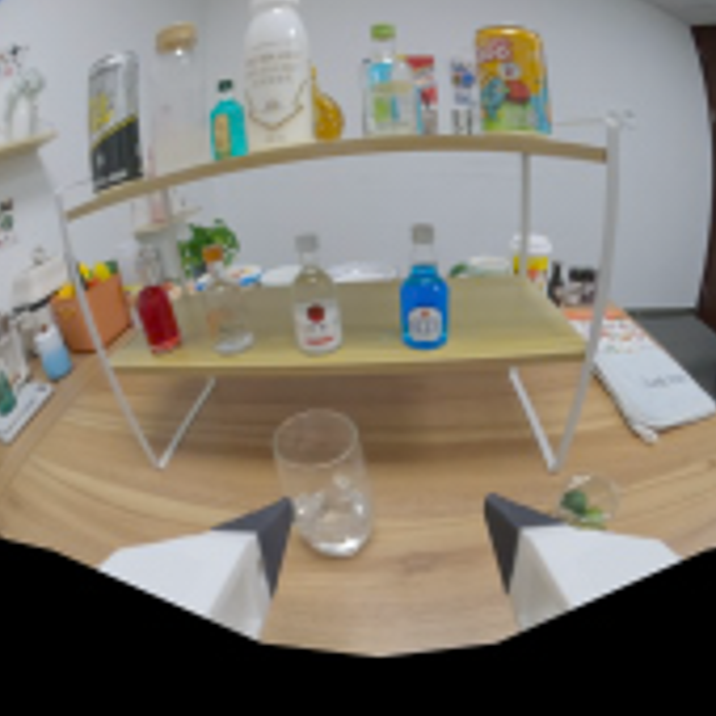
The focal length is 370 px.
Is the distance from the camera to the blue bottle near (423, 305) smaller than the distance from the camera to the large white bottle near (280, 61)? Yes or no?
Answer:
No
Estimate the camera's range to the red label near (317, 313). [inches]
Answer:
It's 11.4 inches away.
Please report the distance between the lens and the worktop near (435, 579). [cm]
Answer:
Its depth is about 27.6 centimetres.
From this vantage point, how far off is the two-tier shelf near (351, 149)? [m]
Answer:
It's about 0.210 metres away.
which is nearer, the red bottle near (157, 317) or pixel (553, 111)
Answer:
It looks like the red bottle near (157, 317) is nearer.
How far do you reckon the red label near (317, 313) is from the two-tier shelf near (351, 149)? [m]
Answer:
Straight line: 0.130 metres.
